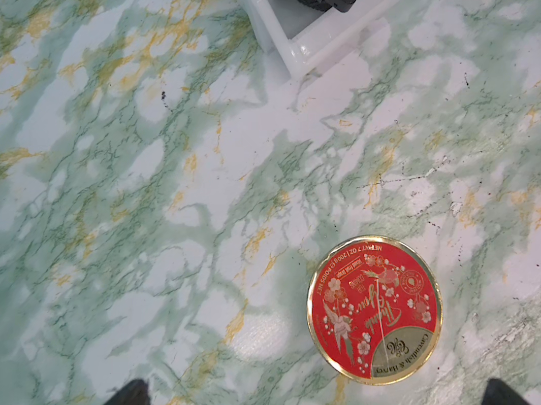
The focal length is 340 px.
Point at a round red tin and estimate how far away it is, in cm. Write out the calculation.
Location: (374, 296)
Endpoints: (308, 312), (441, 307)
Size in the image = sqrt((441 - 308)^2 + (312 - 307)^2) = 133 px
Physical size: about 9.6 cm
Distance from the camera = focal length * physical size / size in the image = 340 * 9.6 / 133 = 24.5 cm
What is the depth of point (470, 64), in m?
0.32
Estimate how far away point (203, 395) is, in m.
0.28
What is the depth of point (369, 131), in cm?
31.2
